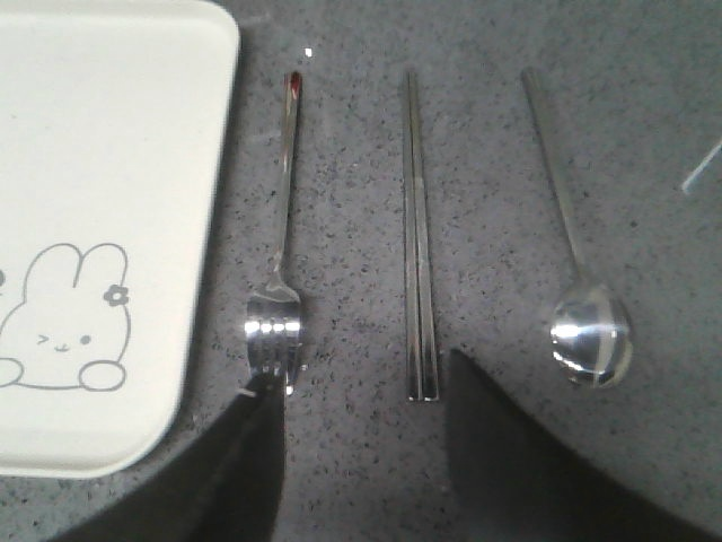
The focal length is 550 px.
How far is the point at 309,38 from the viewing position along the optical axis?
33.4 centimetres

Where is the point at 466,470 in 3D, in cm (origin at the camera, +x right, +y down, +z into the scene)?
(2.0, 3.9, 10.3)

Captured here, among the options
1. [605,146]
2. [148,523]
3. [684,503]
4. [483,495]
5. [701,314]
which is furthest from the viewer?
[605,146]

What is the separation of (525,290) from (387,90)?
5.41 inches

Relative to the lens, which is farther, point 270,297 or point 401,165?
point 401,165

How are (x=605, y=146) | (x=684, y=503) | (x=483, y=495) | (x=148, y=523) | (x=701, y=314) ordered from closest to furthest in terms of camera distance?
(x=148, y=523), (x=483, y=495), (x=684, y=503), (x=701, y=314), (x=605, y=146)

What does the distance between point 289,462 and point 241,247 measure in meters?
0.10

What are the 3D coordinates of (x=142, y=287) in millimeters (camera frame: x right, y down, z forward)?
(-102, 14, 266)

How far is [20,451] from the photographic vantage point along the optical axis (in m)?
0.23

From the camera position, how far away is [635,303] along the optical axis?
263 millimetres

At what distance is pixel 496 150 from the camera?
0.30 meters

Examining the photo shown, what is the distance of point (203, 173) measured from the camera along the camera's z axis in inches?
11.52

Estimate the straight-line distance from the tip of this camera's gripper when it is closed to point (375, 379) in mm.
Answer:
135

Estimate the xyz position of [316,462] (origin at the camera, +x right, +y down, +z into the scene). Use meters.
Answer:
(-0.017, 0.086, 0.235)

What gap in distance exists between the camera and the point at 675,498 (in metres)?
0.23

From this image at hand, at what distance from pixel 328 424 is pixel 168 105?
0.20 m

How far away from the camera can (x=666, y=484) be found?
231mm

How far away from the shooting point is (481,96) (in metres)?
0.32

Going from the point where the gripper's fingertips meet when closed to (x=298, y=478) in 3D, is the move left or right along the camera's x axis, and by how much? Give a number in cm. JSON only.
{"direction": "left", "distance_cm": 2.8}

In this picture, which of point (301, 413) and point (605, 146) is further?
point (605, 146)

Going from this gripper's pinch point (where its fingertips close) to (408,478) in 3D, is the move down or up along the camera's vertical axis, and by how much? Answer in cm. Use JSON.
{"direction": "down", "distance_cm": 6.0}

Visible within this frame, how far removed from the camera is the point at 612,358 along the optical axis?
25.2cm

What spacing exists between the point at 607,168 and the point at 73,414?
0.28m

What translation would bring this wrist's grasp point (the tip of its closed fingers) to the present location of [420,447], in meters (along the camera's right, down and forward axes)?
(0.024, 0.049, 0.121)

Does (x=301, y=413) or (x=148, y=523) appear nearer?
(x=148, y=523)

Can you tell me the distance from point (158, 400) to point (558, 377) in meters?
0.18
